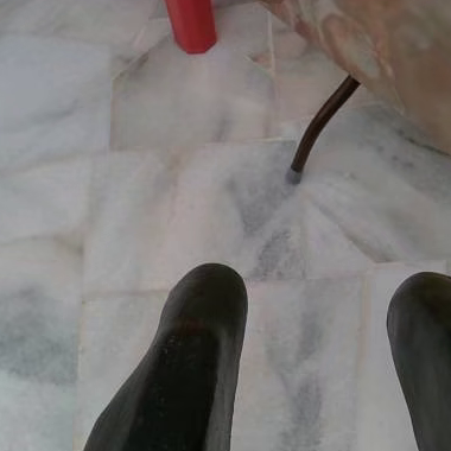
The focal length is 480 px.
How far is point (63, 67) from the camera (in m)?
0.94
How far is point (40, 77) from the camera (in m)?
0.93
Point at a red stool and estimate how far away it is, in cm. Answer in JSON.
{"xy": [190, 11], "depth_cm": 86.2}
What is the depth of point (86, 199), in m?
0.83
